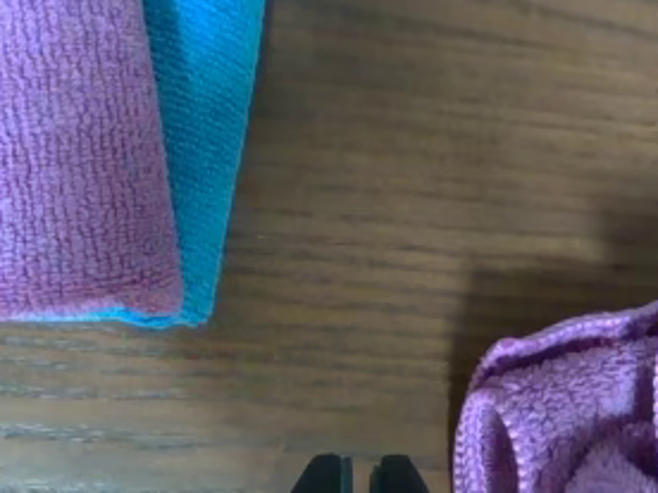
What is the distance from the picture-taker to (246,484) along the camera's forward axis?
0.195m

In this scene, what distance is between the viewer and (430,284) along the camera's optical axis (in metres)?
0.208

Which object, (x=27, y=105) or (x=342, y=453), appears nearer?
(x=27, y=105)

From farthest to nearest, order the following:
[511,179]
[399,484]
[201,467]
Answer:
[511,179] > [201,467] > [399,484]

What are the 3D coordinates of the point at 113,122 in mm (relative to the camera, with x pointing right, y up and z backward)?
(-42, 24, -151)

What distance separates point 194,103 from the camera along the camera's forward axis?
0.173 m

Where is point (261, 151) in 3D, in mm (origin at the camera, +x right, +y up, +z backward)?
(-18, 25, -203)

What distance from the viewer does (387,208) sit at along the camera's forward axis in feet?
0.681

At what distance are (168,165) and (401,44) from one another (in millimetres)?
80

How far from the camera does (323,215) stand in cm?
20.4

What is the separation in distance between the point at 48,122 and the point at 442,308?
0.364 ft

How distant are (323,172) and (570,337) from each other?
0.075 m

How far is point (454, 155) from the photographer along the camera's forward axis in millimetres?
212

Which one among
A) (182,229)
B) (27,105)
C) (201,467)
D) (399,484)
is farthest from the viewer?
(201,467)

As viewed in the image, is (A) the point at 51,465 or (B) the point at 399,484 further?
(A) the point at 51,465

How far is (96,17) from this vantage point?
150 mm

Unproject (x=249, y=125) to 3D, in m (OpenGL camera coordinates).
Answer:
(-0.021, 0.032, -0.203)

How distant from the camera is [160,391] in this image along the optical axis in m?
0.193

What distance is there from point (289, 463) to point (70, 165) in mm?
94

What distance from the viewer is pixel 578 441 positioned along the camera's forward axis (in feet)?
0.572

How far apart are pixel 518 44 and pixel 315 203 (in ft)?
0.249

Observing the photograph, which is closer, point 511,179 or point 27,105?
point 27,105
